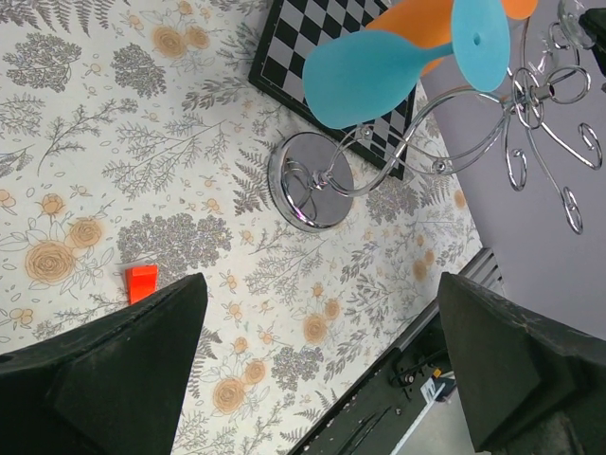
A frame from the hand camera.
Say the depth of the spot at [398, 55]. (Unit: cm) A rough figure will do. around 34 centimetres
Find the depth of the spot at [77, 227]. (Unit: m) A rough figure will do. around 0.42 metres
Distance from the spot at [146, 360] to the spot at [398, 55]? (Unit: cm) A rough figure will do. around 32 centimetres
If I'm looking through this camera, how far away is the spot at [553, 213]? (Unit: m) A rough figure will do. around 0.77 metres
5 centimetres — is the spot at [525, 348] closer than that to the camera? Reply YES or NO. NO
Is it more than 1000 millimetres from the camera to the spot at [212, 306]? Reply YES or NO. NO
